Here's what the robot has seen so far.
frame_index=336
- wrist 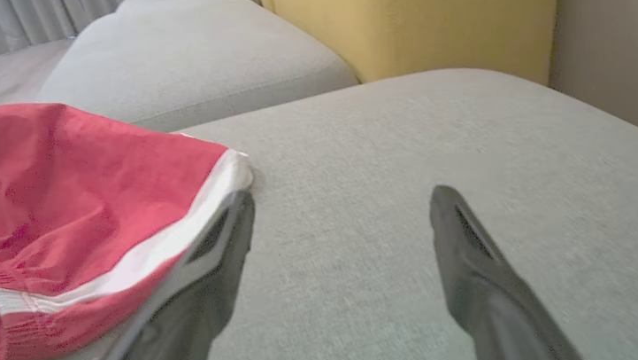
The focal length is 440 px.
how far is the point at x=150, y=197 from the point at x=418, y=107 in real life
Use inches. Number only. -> 10.1
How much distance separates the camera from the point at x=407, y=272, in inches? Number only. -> 9.9
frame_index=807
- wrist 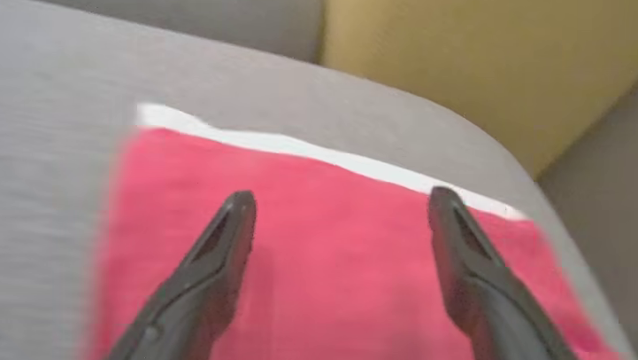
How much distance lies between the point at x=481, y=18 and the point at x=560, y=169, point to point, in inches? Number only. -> 11.2
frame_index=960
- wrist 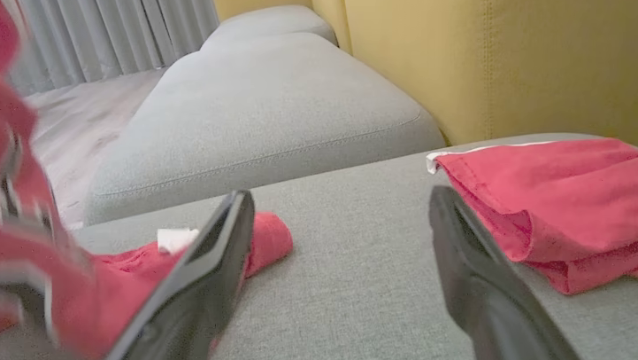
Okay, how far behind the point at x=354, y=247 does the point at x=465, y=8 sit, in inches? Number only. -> 9.8
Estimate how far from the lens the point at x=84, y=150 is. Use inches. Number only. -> 78.0
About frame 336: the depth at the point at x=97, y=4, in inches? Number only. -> 132.0
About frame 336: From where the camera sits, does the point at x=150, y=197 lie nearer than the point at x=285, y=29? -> Yes
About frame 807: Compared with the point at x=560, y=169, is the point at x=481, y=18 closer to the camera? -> Yes
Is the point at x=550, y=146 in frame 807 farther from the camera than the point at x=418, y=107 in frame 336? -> Yes
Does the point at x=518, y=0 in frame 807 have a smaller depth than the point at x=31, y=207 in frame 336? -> No
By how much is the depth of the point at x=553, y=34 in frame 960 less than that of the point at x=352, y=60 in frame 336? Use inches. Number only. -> 9.3
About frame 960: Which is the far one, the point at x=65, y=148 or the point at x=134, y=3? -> point at x=134, y=3
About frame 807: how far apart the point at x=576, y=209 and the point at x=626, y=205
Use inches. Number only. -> 2.5
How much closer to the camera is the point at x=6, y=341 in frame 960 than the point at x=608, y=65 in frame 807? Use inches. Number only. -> 4.1
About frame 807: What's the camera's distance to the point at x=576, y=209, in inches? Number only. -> 20.6
